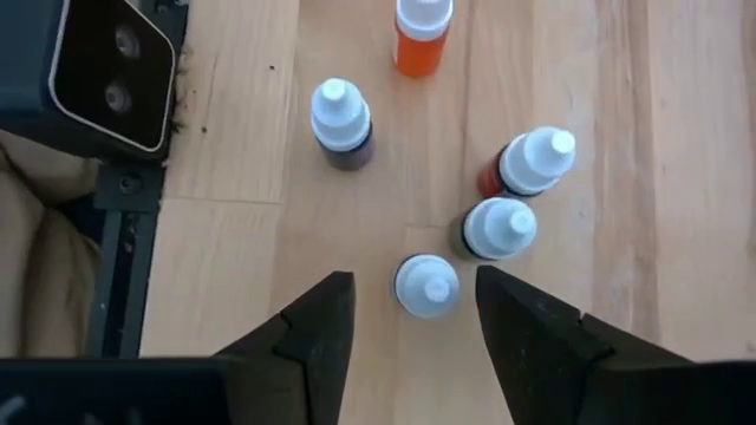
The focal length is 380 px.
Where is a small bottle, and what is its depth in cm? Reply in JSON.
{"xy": [339, 113], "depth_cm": 10.3}
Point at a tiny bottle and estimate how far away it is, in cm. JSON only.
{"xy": [491, 231], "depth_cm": 10.3}
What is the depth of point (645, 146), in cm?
14.5
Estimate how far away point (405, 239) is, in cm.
14.0
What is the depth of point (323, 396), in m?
0.071
